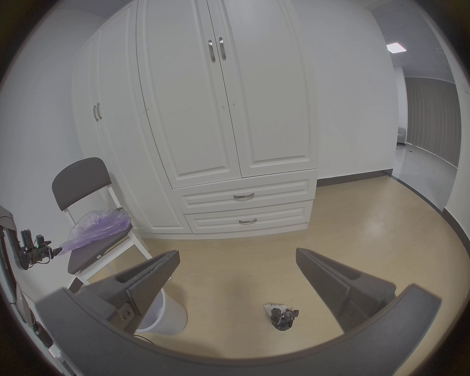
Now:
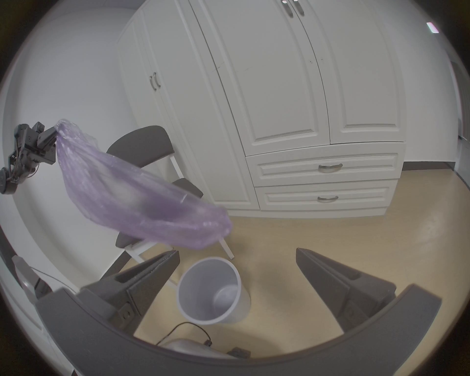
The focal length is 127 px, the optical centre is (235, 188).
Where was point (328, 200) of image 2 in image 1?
[249, 222]
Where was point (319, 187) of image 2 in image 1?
[238, 212]
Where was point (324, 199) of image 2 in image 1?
[245, 222]
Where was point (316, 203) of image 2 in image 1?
[239, 225]
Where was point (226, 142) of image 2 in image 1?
[155, 175]
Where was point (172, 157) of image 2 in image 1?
[109, 188]
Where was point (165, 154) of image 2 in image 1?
[102, 185]
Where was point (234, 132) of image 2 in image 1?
[161, 168]
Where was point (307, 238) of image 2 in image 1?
[234, 256]
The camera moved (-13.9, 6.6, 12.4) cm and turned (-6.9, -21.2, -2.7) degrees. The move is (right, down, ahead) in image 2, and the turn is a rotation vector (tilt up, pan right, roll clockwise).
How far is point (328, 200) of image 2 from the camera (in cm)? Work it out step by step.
Same point in image 1: (249, 222)
Lens distortion: too large to triangulate
Depth ~ 56.5 cm
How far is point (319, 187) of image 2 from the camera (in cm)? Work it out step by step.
Same point in image 1: (238, 212)
Lens distortion: too large to triangulate
Depth ~ 56.2 cm
